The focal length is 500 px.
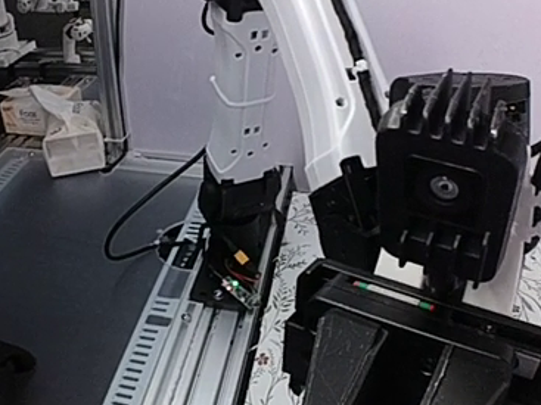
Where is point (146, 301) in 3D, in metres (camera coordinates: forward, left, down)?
(0.575, 0.147, 0.116)

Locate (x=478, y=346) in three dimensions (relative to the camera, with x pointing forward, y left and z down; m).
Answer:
(0.138, -0.062, 0.043)

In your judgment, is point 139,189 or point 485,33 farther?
point 139,189

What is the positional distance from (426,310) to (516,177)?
0.229 feet

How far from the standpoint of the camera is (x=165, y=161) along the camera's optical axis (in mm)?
827

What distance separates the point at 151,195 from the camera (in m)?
0.73

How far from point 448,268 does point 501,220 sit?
0.02m

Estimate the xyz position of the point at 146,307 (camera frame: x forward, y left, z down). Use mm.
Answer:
(567, 145, 121)

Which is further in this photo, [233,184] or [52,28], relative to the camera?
[52,28]

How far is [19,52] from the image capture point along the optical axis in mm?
1189

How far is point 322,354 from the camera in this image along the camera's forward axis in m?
0.14

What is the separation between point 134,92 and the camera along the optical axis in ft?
2.57

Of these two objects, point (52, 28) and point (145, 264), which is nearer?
point (145, 264)

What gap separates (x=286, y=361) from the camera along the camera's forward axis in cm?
18.7

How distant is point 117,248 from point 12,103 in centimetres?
42.9

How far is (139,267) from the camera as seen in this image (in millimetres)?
622

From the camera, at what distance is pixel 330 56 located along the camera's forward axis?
28.7 centimetres

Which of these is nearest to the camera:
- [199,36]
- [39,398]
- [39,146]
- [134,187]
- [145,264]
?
[39,398]

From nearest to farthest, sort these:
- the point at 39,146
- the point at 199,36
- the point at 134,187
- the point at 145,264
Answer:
the point at 145,264 < the point at 199,36 < the point at 134,187 < the point at 39,146

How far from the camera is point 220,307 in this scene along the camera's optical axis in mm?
571

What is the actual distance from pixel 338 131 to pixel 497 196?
0.585ft

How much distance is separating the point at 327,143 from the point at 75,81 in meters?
1.02

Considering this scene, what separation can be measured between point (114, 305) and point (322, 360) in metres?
0.48
